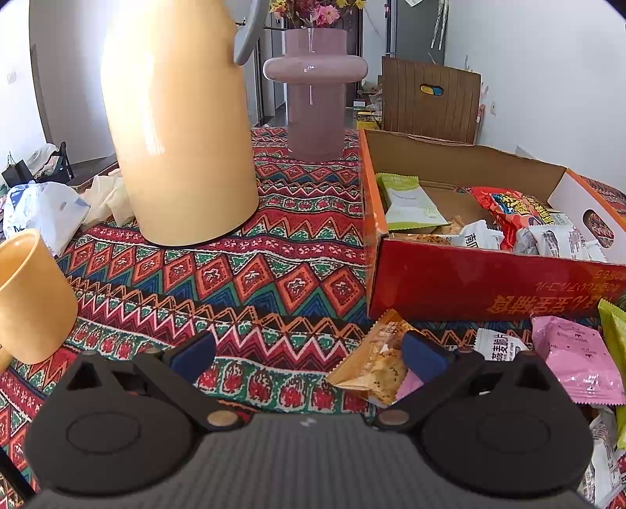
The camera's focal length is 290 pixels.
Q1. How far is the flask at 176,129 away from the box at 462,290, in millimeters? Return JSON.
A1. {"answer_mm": 234}

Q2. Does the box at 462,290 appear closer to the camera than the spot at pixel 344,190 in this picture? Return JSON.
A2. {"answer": true}

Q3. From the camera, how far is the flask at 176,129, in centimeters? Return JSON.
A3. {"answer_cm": 19.5}

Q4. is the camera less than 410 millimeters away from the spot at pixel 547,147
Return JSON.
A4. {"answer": false}

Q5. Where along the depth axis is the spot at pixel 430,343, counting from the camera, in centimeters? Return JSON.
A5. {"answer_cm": 11.1}

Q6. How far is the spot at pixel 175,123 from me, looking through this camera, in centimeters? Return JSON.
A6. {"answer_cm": 19.2}

